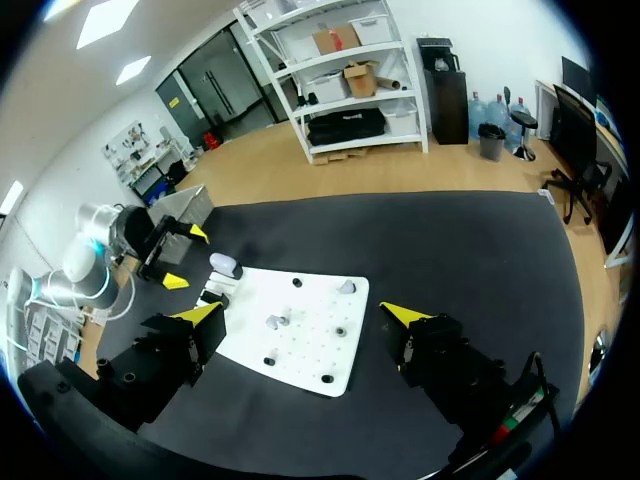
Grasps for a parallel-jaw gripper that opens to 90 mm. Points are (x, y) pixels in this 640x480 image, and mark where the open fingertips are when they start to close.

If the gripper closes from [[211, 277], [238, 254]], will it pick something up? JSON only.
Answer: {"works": true}

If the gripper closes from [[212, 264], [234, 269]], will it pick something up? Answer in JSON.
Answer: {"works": false, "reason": "finger_hits_object"}

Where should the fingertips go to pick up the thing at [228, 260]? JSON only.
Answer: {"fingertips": [[229, 287], [233, 252]]}

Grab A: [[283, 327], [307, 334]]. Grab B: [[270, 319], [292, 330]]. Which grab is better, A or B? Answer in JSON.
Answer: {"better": "B", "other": "finger_hits_object"}

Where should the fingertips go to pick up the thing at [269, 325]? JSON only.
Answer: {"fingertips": [[276, 337], [284, 312]]}

